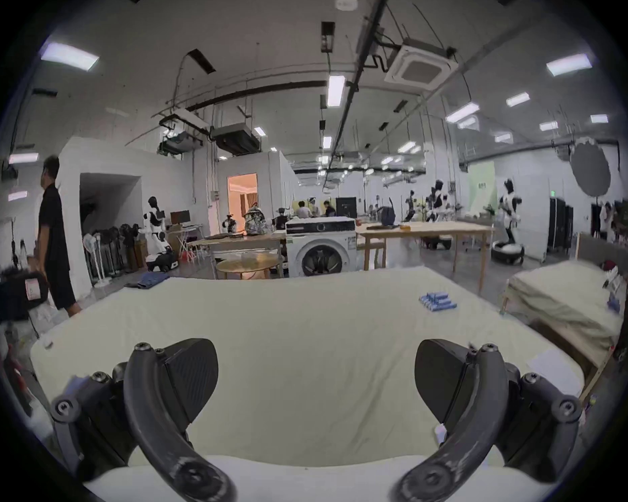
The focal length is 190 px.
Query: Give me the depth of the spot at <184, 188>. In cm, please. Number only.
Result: 520.5
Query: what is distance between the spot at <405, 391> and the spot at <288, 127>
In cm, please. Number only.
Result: 1002.6
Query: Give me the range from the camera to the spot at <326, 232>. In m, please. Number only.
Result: 1.579
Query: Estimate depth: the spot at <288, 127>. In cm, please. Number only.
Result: 797.4
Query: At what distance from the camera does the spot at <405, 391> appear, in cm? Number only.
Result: 32.2
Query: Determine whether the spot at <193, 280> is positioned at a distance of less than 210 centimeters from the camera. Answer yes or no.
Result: Yes
